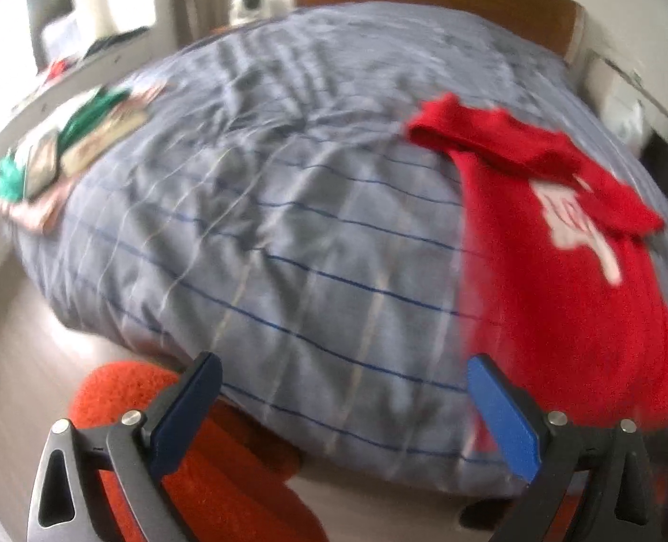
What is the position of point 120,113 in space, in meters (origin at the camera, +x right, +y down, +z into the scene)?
(-0.322, -0.234, 0.302)

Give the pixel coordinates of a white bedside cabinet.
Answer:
(626, 100)

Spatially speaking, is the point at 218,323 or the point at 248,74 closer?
the point at 218,323

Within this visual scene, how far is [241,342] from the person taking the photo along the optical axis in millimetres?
166

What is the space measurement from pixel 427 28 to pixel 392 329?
1.248m

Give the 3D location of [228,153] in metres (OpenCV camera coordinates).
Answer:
(-0.100, -0.111, 0.248)

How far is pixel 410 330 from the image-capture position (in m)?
0.171

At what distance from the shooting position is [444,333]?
0.169 m

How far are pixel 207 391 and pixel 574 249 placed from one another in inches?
11.20

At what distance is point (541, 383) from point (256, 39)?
33.63 inches

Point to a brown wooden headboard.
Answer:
[439, 0]

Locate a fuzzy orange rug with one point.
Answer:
(232, 489)

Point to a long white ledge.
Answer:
[27, 109]

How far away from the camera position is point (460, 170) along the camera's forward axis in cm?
24.6

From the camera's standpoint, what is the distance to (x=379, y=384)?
0.162 m

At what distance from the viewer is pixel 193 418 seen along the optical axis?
3.11 inches

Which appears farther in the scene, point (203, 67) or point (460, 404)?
point (203, 67)

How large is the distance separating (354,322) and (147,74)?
2.375 feet

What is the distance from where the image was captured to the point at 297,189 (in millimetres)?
221

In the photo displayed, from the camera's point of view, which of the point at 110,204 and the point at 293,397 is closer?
the point at 293,397

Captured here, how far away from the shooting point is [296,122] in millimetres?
289
